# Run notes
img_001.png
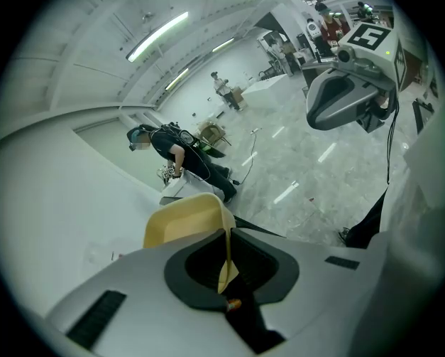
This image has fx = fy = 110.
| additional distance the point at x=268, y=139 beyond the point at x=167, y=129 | 0.80 metres |
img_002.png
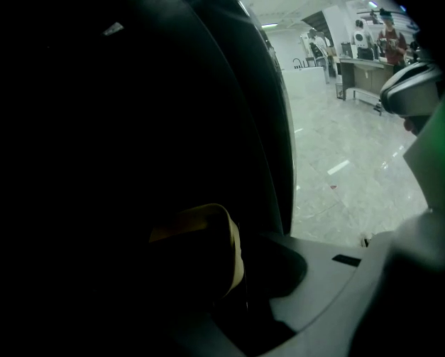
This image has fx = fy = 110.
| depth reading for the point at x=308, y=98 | 1.48 metres |
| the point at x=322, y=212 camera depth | 0.51 metres |
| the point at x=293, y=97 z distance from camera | 1.77 metres |
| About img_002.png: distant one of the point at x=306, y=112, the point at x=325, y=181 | The point at x=306, y=112 |
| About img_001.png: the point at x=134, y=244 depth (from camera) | 0.69 metres |
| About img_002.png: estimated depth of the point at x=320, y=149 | 0.77 metres |
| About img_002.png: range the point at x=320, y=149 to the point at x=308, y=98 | 1.70 metres |
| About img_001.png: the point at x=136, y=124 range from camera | 1.99 metres |
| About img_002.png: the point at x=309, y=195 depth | 0.62 metres |
